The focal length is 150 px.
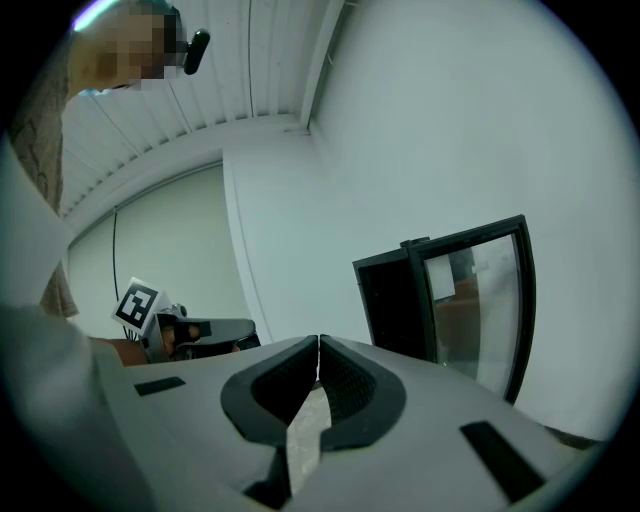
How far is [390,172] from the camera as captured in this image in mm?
825

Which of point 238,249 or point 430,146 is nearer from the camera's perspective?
point 430,146

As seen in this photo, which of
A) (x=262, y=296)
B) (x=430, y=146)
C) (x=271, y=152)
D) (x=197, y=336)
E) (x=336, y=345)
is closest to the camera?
(x=336, y=345)

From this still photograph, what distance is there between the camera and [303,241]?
134.5cm

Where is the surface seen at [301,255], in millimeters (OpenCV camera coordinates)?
(-165, -8, 1317)

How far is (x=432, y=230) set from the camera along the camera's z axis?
66.7 centimetres

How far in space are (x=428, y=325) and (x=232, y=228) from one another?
4.855 feet

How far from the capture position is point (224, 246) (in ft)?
4.375

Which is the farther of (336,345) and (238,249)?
(238,249)

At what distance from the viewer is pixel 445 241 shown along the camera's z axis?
0.305m

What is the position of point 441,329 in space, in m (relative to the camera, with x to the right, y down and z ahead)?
(0.335, 0.203, 0.328)

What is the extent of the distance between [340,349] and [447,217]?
795mm

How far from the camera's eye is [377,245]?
42.85 inches

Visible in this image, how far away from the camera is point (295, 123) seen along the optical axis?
1530 millimetres

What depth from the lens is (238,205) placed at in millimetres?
1290

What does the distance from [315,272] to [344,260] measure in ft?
0.967

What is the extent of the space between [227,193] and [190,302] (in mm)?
1140

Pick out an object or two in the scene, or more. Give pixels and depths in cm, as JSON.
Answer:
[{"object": "fridge", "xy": [449, 311], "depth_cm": 32.5}]
